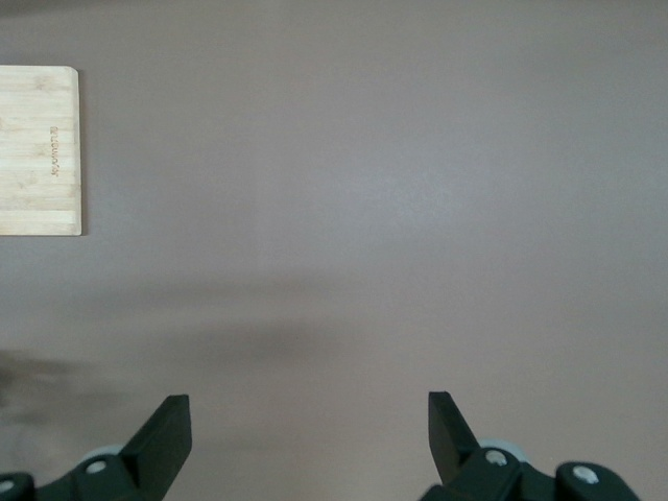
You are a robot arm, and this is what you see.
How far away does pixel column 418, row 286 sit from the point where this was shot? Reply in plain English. The depth is 0.595 m.
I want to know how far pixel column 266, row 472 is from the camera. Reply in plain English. Somewhere near 0.611 m.
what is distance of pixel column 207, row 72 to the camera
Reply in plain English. It's roughly 0.581 m from the lens.
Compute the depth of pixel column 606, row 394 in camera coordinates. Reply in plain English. Pixel column 606, row 394 sits about 0.601 m away.
